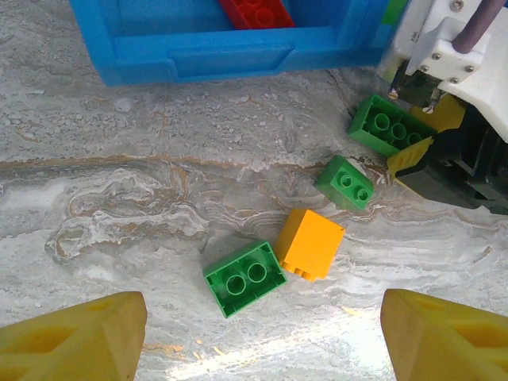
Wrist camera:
end effector to the square green brick at x=244, y=277 axial: 4.0 in.
fingers closest to the orange brick at x=309, y=243 or the blue tray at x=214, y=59: The orange brick.
fingertip-to-smaller green brick at x=344, y=182 lateral offset: 2.3 in right.
the square green brick at x=244, y=277 left/right from fingers: 0.5 in left.
the smaller green brick at x=344, y=182 ahead of fingertips along the gripper's pointing direction: 5.2 in.
